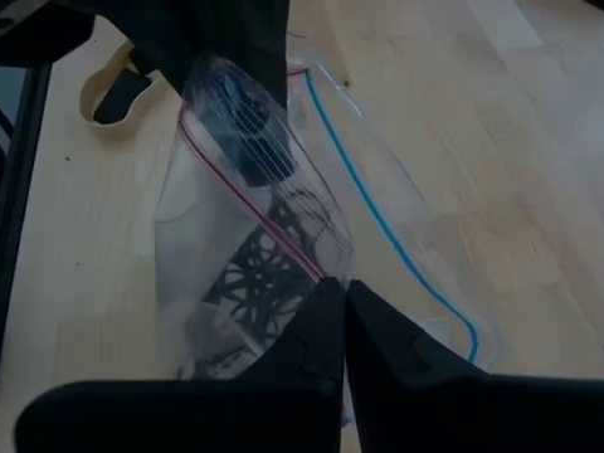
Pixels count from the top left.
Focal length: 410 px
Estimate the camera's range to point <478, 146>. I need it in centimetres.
29.4

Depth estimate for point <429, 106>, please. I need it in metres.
0.315

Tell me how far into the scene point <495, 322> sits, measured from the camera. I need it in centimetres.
23.1

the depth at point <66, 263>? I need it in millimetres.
256

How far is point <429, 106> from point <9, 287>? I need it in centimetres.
31.5

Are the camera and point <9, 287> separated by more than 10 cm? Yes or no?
Yes.

